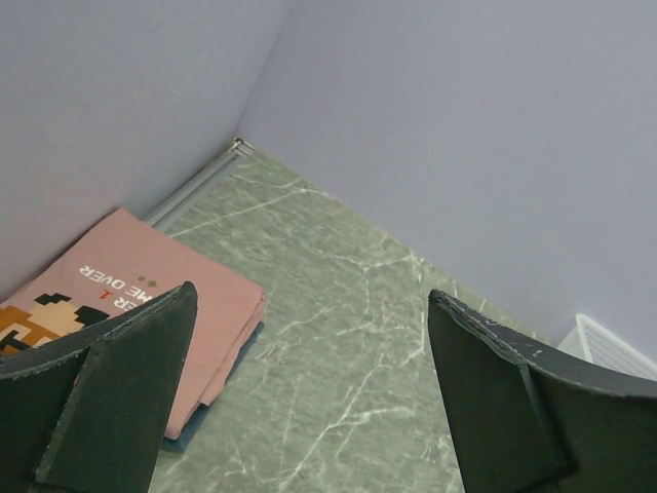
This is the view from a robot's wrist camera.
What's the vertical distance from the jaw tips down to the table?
To bring its tips level with the table, the hand must descend 368 mm.
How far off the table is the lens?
The camera is 474 mm above the table.
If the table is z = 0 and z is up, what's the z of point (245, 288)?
Point (245, 288) is 59 mm above the table.
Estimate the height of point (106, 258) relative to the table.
Point (106, 258) is 44 mm above the table.
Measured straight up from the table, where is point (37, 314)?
Point (37, 314) is 41 mm above the table.
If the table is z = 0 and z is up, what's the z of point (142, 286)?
Measured up from the table, point (142, 286) is at 45 mm.
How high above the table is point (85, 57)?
Point (85, 57) is 277 mm above the table.
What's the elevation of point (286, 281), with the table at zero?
Relative to the table, the height of point (286, 281) is 0 mm.
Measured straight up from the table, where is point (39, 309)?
Point (39, 309) is 41 mm above the table.
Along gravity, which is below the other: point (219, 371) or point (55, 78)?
Of point (219, 371) and point (55, 78), point (219, 371) is lower.
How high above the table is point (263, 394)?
Relative to the table, the height of point (263, 394) is 0 mm.
